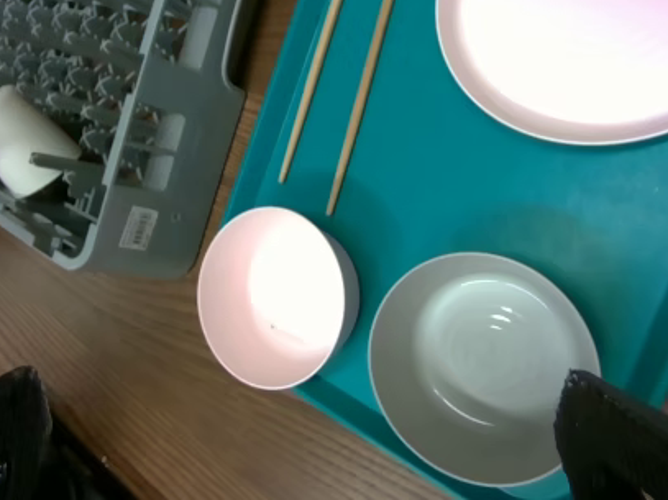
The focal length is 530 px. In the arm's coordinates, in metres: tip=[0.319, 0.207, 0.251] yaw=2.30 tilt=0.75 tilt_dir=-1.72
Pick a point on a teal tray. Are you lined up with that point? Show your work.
Teal tray: at (619, 218)
Spot straight below the gripper: (520, 310)
Offset right in the picture ≈ 0.052 m
Offset up in the picture ≈ 0.051 m
Picture right, in the arm's axes = (cos(yaw), sin(yaw)) = (cos(2.30), sin(2.30)) = (-0.666, 0.746)
Picture up, in the arm's axes = (-sin(yaw), cos(yaw)) = (-0.746, -0.666)
Move = offset right × picture right + offset up × picture up = 0.052 × (-0.666, 0.746) + 0.051 × (-0.746, -0.666) = (-0.073, 0.005) m
New position = tip + move = (0.319, 0.207) + (-0.073, 0.005) = (0.246, 0.212) m
Distance to move = √((-0.073)² + 0.005²) = 0.073 m
Lined up (within 0.02 m)? 0.073 ≥ 0.02, so no
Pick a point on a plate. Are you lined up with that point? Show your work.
Plate: at (622, 15)
Spot straight below the gripper: (520, 310)
Offset right in the picture ≈ 0.060 m
Offset up in the picture ≈ 0.168 m
Picture right, in the arm's axes = (cos(yaw), sin(yaw)) = (cos(2.30), sin(2.30)) = (-0.666, 0.746)
Picture up, in the arm's axes = (-sin(yaw), cos(yaw)) = (-0.746, -0.666)
Move = offset right × picture right + offset up × picture up = 0.060 × (-0.666, 0.746) + 0.168 × (-0.746, -0.666) = (-0.165, -0.067) m
New position = tip + move = (0.319, 0.207) + (-0.165, -0.067) = (0.154, 0.140) m
Distance to move = √((-0.165)² + (-0.067)²) = 0.178 m
Lined up (within 0.02 m)? 0.178 ≥ 0.02, so no
